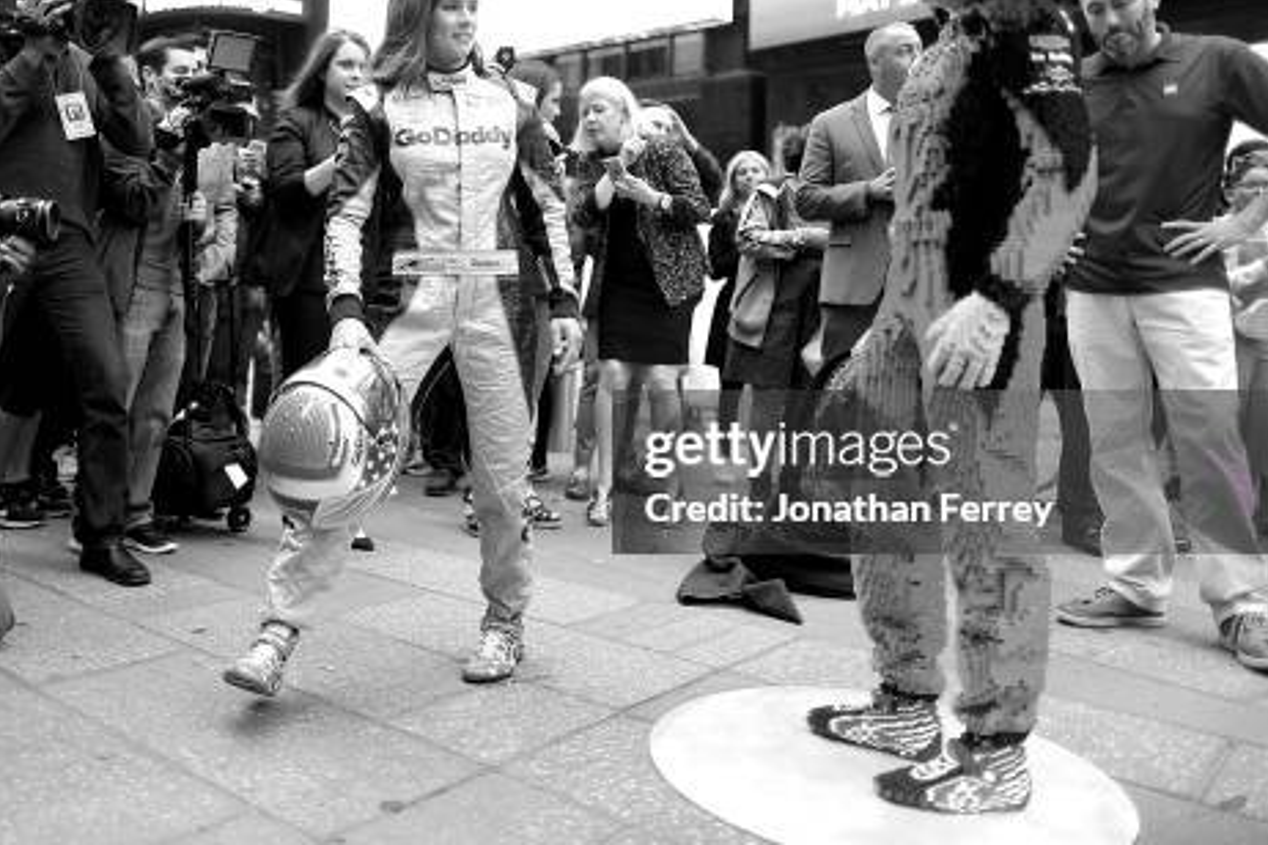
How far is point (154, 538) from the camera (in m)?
4.828
